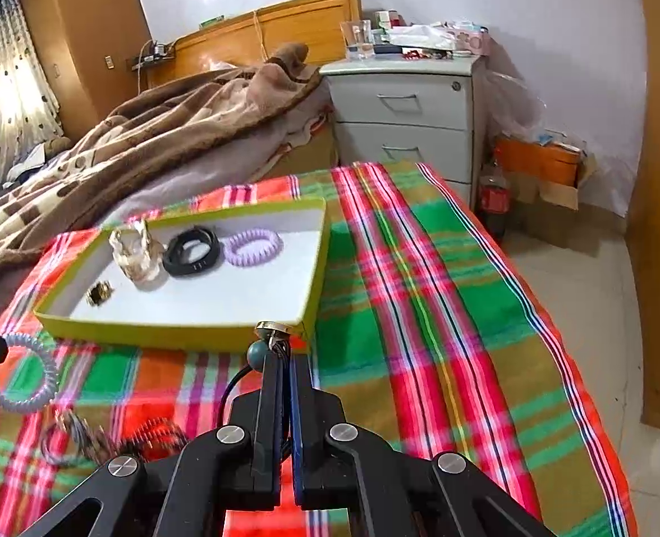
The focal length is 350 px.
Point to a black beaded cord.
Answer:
[253,368]

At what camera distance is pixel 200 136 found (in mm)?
685

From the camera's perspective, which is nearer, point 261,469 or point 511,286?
point 261,469

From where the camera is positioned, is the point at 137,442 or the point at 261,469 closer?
the point at 261,469

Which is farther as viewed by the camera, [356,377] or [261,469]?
[356,377]

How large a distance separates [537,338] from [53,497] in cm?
34.4

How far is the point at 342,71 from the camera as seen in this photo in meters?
0.79

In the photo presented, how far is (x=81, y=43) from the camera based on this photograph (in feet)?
4.20

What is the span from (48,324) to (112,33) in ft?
7.00

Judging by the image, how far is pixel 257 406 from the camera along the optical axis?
9.0 centimetres

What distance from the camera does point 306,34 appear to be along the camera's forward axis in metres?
1.13

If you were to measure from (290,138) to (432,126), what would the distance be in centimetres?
36.9

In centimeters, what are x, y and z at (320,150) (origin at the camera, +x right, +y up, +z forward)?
(-2.2, 33.0, 93.5)

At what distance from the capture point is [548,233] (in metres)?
0.99

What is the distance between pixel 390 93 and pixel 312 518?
0.87 meters

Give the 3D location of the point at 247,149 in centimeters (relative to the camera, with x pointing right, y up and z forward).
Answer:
(-17.9, 26.6, 72.4)

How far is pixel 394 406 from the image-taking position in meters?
0.18

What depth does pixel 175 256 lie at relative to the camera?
312mm
